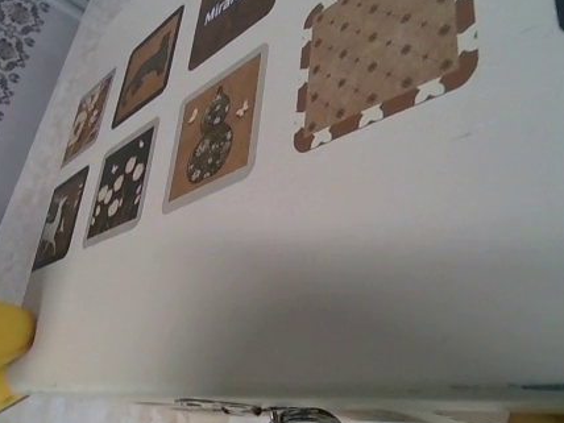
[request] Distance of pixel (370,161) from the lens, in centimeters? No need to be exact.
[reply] 9 cm.
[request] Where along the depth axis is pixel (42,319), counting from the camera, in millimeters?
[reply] 180 mm.
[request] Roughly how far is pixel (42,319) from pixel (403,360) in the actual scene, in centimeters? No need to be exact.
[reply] 15 cm.
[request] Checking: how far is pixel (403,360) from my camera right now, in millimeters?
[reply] 73 mm.
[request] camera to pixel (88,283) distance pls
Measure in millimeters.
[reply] 160 mm.
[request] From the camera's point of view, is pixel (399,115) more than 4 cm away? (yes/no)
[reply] Yes.
